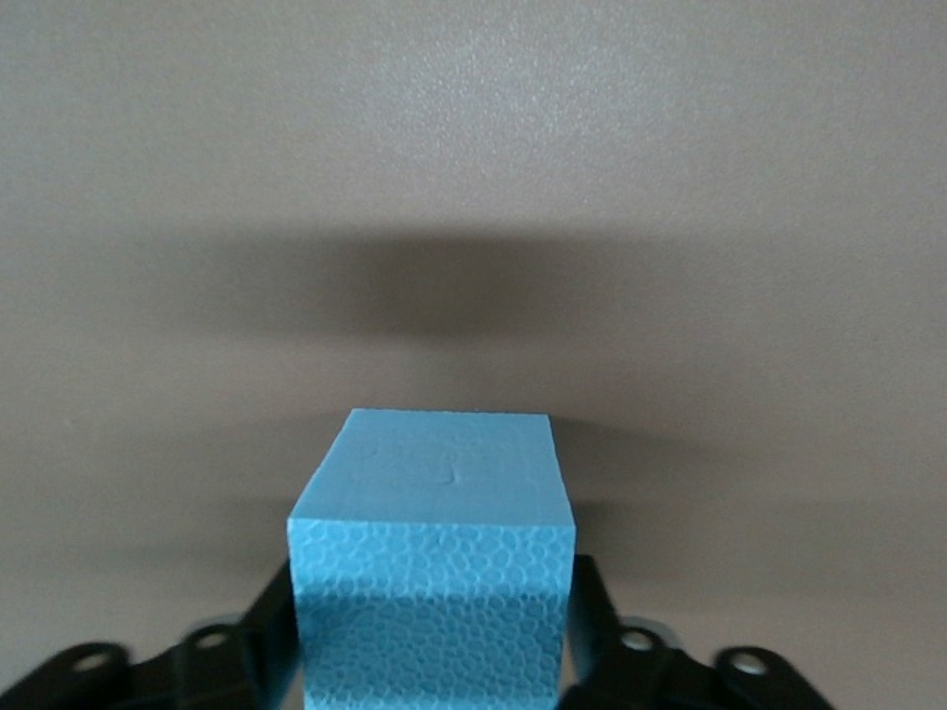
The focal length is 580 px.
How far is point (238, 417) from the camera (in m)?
0.166
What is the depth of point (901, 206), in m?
0.143
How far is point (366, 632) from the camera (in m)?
0.120
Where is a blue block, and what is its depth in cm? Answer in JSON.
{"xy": [432, 528], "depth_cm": 11.4}
